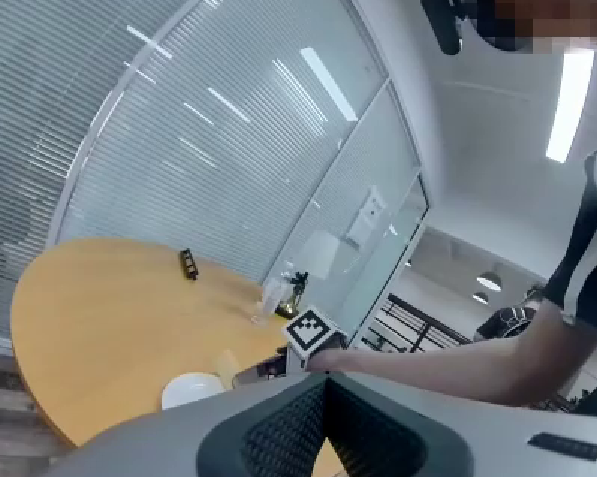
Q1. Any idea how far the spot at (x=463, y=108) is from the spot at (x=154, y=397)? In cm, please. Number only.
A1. 276.9

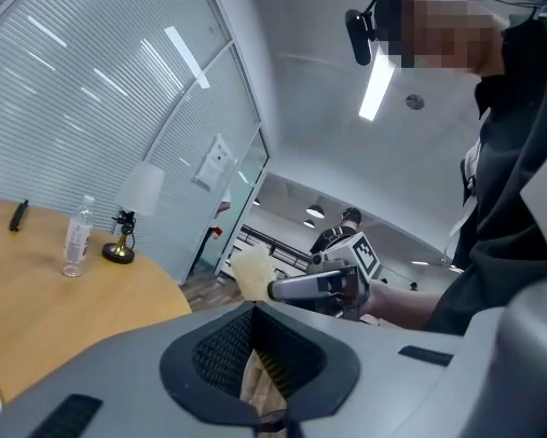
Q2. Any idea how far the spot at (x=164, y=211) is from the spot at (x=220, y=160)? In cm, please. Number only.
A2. 75.2

